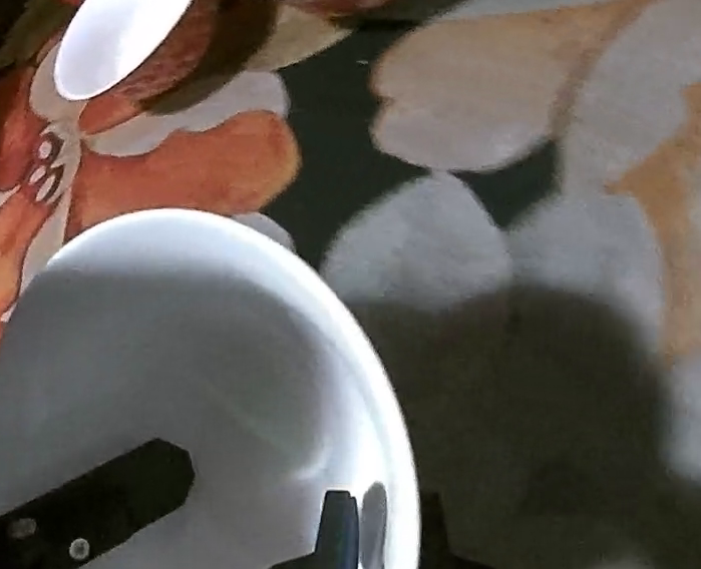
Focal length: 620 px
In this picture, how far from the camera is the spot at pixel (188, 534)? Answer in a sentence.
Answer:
Its depth is about 142 mm.
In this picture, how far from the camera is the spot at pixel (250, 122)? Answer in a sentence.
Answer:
Its depth is about 302 mm.
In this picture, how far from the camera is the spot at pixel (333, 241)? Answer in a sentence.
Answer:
Its depth is about 258 mm.
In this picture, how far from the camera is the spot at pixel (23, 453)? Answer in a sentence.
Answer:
Its depth is about 130 mm.
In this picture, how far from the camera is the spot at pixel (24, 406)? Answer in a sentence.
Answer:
Its depth is about 129 mm.
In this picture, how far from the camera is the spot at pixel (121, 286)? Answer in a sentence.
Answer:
Its depth is about 126 mm.
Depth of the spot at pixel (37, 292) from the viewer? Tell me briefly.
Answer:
Looks like 122 mm.
